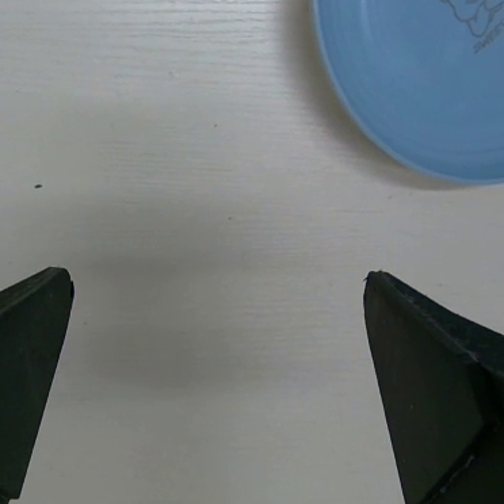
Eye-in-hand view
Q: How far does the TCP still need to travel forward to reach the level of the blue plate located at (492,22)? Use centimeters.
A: In the pointing direction, the distance still to close between the jaws and the blue plate located at (492,22) is 18.7 centimeters.
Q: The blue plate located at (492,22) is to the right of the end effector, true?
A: Yes.
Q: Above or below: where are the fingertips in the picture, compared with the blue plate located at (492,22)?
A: In the picture, the fingertips are below the blue plate located at (492,22).
